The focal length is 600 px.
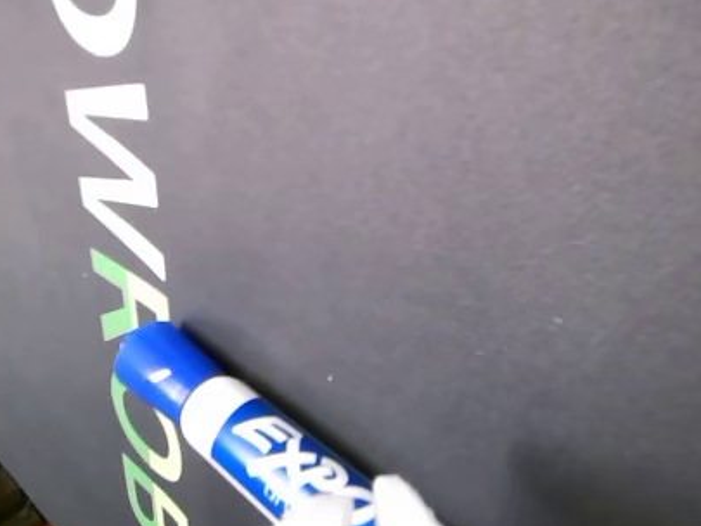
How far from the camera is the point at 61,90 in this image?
157 millimetres

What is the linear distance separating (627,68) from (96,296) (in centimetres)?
16.8

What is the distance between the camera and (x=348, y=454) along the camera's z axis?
0.130 m

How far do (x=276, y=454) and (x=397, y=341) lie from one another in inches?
1.48

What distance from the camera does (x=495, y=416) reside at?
100 millimetres

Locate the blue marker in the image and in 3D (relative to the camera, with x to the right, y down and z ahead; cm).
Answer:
(241, 438), at (-2.3, 3.6, 12.7)

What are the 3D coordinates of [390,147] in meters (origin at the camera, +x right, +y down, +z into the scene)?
(0.006, -0.018, 0.093)

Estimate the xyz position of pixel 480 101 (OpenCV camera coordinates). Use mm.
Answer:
(18, -22, 81)

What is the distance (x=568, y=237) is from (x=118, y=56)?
107 millimetres

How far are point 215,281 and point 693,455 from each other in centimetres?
9.8

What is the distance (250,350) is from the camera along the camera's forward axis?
141mm

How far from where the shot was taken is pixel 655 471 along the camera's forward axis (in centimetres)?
8.5

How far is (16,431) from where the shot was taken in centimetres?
31.2

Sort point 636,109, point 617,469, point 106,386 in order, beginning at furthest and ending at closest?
point 106,386
point 617,469
point 636,109

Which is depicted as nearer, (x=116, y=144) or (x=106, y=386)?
(x=116, y=144)

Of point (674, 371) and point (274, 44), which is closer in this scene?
point (674, 371)

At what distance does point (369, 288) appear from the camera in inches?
4.24

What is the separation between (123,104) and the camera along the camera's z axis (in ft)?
0.457
